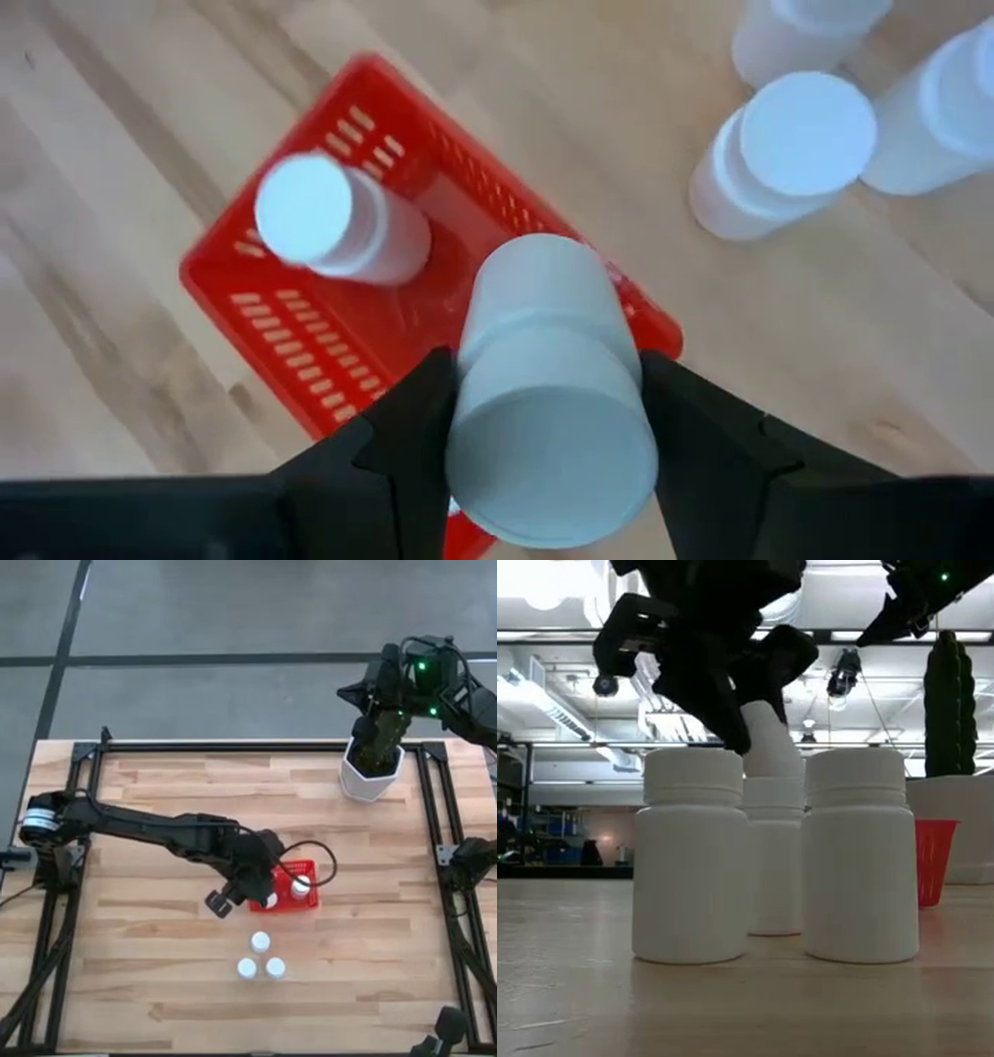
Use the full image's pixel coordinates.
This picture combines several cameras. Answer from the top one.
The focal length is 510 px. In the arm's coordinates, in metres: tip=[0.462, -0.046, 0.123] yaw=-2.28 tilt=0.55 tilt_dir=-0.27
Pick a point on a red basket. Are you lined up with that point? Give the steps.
Red basket: at (287, 333)
Spot straight below the gripper: (548, 372)
Error right in the picture ≈ -0.117 m
Error up in the picture ≈ 0.013 m
Picture right, in the arm's axes = (cos(yaw), sin(yaw)) = (cos(-2.28), sin(-2.28)) = (-0.651, -0.759)
Picture up, in the arm's axes = (-sin(yaw), cos(yaw)) = (0.759, -0.651)
Move = error right × picture right + error up × picture up = -0.117 × (-0.651, -0.759) + 0.013 × (0.759, -0.651) = (0.086, 0.080) m
Goal = tip + move = (0.462, -0.046) + (0.086, 0.080) = (0.548, 0.034) m
Length of the move = √(0.086² + 0.080²) = 0.117 m
Lined up (within 0.02 m)? 0.117 ≥ 0.02, so no
